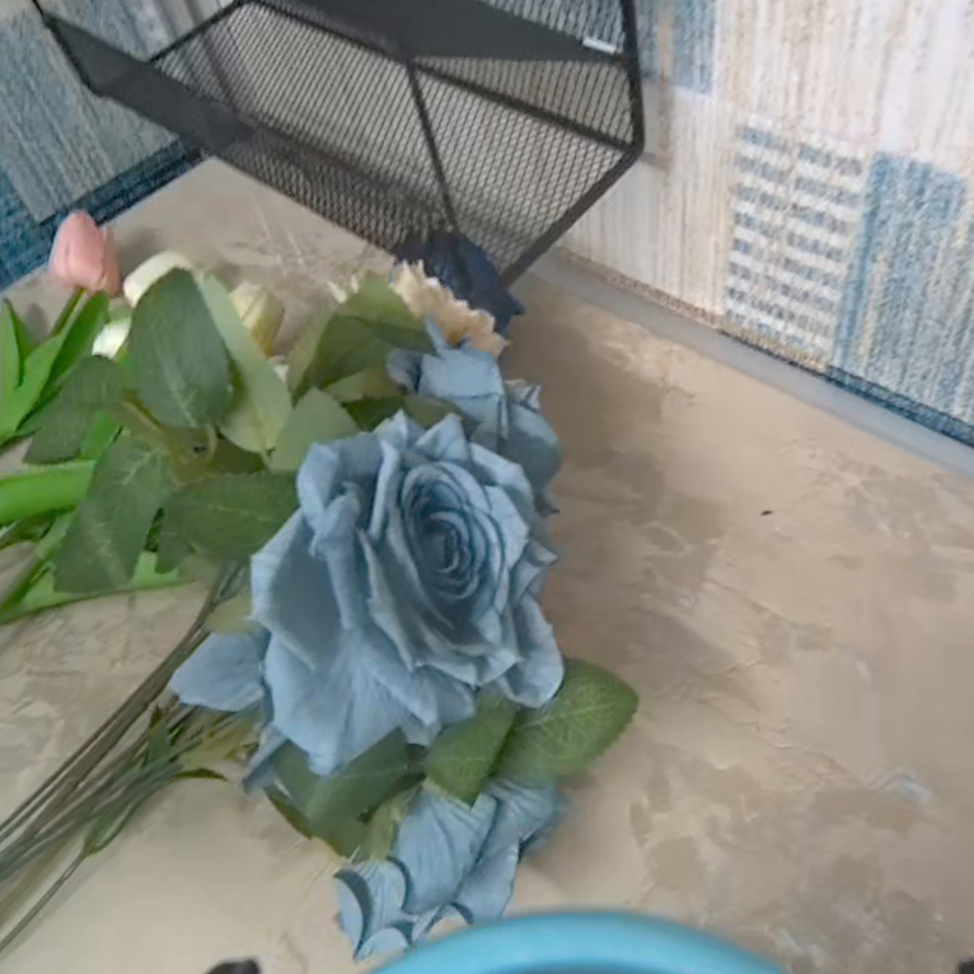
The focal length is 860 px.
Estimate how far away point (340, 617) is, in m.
0.24
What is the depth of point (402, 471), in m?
0.25
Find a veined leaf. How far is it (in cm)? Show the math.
Location: (561, 735)
Edge pixels: (524, 781), (613, 674)
Span in the image = sqrt((613 - 524)^2 + (781 - 674)^2) = 139 px
Real span ≈ 4.2 cm
Depth = focal length * real span / span in the image = 860 * 4.2 / 139 = 26.0 cm
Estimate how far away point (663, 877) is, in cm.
30.3
